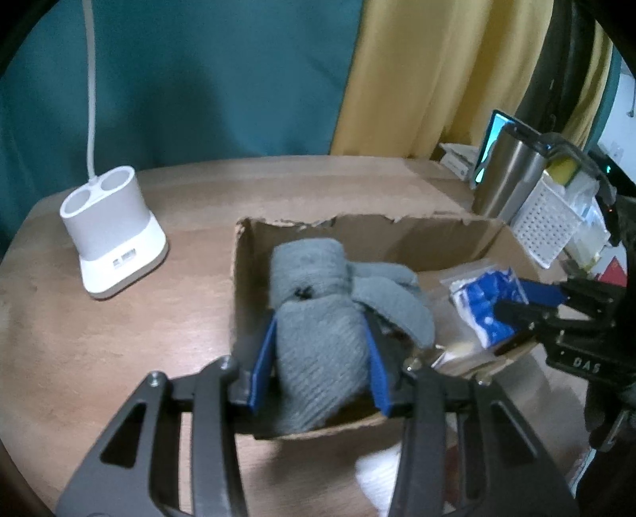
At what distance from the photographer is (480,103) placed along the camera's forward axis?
0.359 metres

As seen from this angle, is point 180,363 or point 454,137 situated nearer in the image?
point 180,363

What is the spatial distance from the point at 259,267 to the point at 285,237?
30 mm

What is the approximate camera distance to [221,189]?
0.290 m

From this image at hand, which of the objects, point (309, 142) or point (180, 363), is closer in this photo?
point (180, 363)

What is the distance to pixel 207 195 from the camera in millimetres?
277

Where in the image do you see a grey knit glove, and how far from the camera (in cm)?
[318, 318], 10.0 cm

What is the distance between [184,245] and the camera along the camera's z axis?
219 mm

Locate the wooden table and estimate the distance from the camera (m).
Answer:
[119, 338], 0.143 m

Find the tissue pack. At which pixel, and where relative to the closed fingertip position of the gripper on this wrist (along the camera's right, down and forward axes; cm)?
(483, 306), offset (12.5, 0.2, 1.9)

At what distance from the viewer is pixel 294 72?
0.859 ft

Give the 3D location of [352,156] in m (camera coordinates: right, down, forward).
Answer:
(0.063, -0.180, 0.404)

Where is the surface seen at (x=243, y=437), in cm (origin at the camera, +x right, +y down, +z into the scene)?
(-4.8, 11.5, 12.0)

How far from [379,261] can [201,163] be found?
1.015 feet

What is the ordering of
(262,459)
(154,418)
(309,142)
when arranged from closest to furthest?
(154,418) < (262,459) < (309,142)

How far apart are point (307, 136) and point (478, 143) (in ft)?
1.292

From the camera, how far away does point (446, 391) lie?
0.064m

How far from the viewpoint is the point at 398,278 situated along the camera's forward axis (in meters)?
0.142

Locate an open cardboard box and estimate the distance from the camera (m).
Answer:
[358, 227], 0.165 m

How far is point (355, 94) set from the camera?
0.997 ft

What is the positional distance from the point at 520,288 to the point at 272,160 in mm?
365
